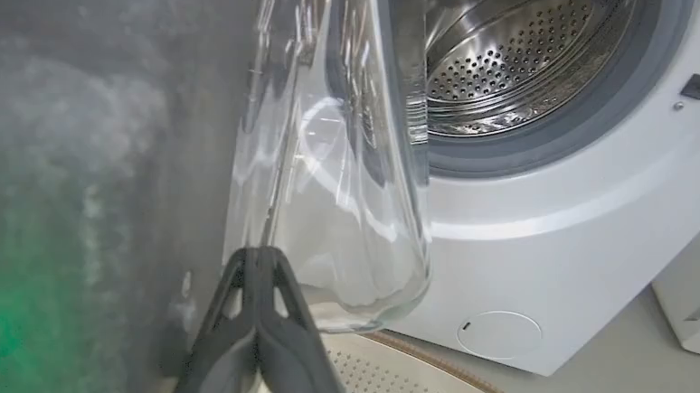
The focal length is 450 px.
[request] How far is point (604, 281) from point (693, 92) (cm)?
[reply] ~24.1 cm
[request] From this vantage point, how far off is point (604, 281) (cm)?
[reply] ~60.6 cm
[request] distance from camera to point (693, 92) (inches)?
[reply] ~19.2 in
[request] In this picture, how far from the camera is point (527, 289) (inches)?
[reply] ~24.9 in
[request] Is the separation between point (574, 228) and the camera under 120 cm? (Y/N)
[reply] Y
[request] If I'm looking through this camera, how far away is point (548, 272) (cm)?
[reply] ~60.9 cm
